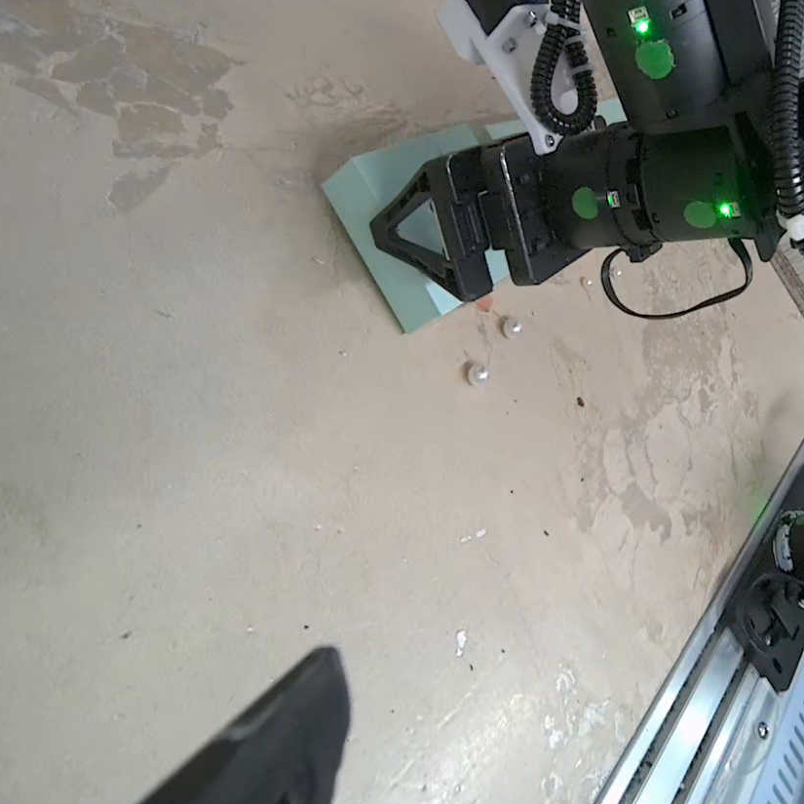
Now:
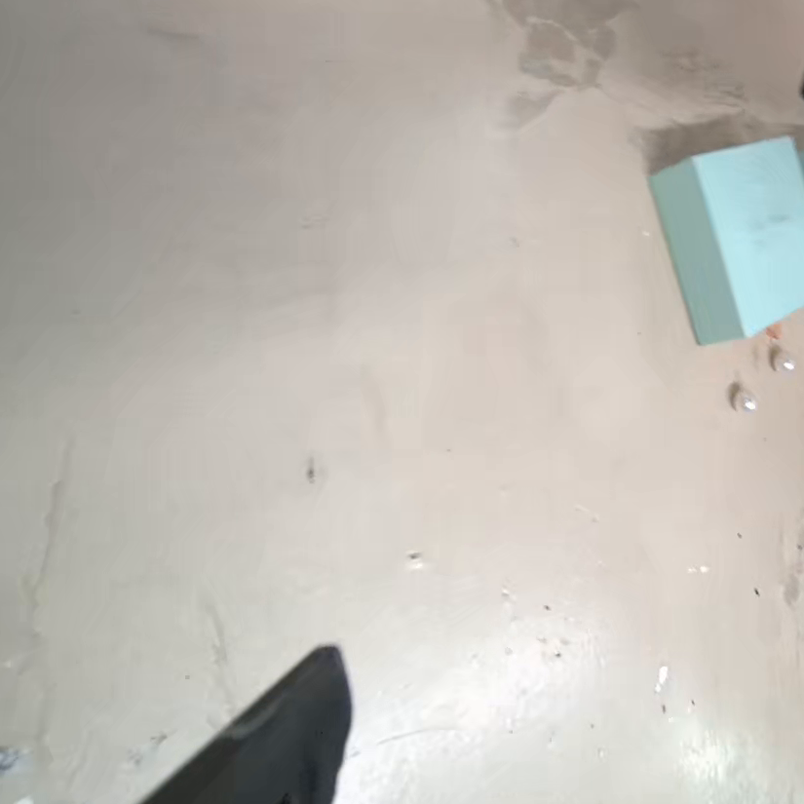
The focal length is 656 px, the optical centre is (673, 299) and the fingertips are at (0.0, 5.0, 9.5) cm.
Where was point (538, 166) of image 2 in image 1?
[168, 237]
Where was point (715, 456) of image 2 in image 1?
[463, 431]
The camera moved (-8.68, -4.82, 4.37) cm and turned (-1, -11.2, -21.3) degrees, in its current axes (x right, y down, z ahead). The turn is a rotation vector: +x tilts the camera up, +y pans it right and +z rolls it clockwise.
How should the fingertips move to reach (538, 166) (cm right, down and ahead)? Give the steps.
In image 1: (168, 237)
Lens distortion: small
Corrected for the turn = (168, 237) rotated by (1, 11.2, 21.3) degrees = (394, 95)
Shift in x = 394 − 538 = -144 px
Pixels from centre = 394 − 673 = -279 px
Depth = (focal length × move right − pixels from centre × move ahead) ÷ shift = (656 × (-8.68) − (-279) × 4.37) ÷ (-144) = (-5694.08 − (-1219.23)) ÷ (-144) = -4474.85 ÷ (-144) = 31.1 cm
Right of the camera ≈ -6.4 cm
Down from the camera ≈ -5.9 cm
Offset = (right, down, depth) − fingertips = (-6.4, -5.9, 31.1) − (0.0, 5.0, 9.5) = (-6.4, -10.9, 21.6) cm
Would the fingertips close on that exact spot? no
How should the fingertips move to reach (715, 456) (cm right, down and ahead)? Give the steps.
In image 1: (463, 431)
Lens distortion: small
Corrected for the turn = (463, 431) rotated by (1, 11.2, 21.3) degrees = (566, 355)
Shift in x = 566 − 715 = -149 px
Pixels from centre = 566 − 673 = -107 px
Depth = (focal length × move right − pixels from centre × move ahead) ÷ shift = (656 × (-8.68) − (-107) × 4.37) ÷ (-149) = (-5694.08 − (-467.59)) ÷ (-149) = -5226.49 ÷ (-149) = 35.1 cm
Right of the camera ≈ 2.3 cm
Down from the camera ≈ 7.9 cm
Offset = (right, down, depth) − fingertips = (2.3, 7.9, 35.1) − (0.0, 5.0, 9.5) = (2.3, 2.9, 25.6) cm
Would the fingertips close on that exact spot? no
